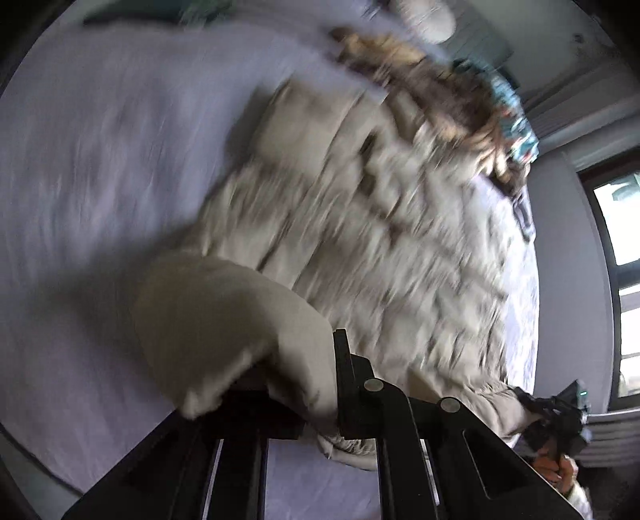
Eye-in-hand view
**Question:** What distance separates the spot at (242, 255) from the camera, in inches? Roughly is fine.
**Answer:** About 9 in from the camera.

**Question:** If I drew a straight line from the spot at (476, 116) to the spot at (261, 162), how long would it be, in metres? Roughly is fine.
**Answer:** It's about 0.60 m.

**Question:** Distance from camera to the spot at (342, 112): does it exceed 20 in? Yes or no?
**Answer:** no

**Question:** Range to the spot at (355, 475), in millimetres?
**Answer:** Roughly 224 mm from the viewpoint.

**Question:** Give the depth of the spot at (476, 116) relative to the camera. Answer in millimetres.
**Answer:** Around 463 mm.

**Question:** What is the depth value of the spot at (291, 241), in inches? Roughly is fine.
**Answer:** It's about 10 in away.

